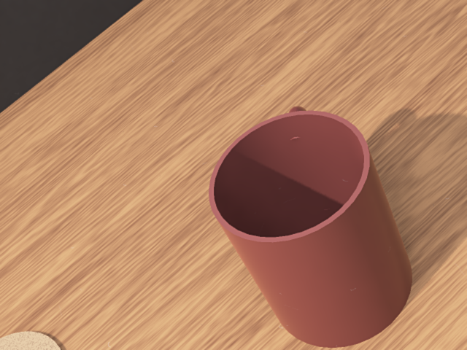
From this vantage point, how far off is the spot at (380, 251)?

46.3 cm

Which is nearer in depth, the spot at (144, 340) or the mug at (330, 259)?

The mug at (330, 259)

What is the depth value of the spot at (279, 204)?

52.8 cm

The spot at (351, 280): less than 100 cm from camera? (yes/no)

Yes

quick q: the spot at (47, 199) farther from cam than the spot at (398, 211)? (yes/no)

Yes

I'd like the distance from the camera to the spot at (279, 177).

51.5 cm

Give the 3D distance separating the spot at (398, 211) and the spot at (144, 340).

18.8 cm

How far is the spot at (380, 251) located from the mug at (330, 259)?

3.7 cm

